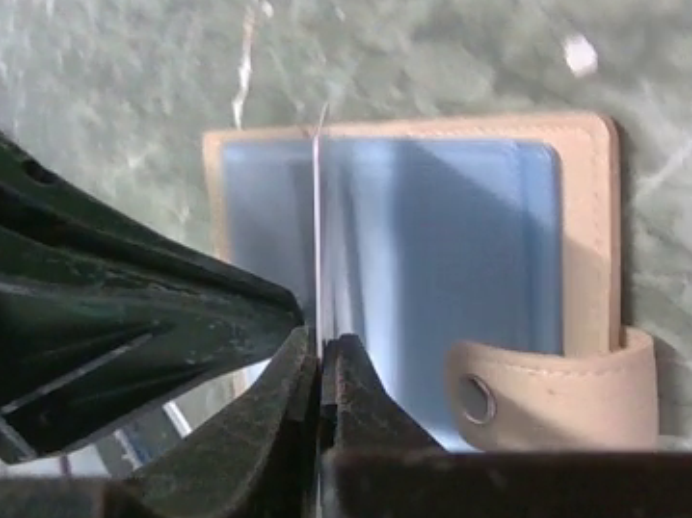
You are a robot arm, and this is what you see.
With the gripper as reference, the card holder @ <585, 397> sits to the right.
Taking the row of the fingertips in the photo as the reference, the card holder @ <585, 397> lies below it.
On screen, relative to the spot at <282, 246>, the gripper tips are lower.
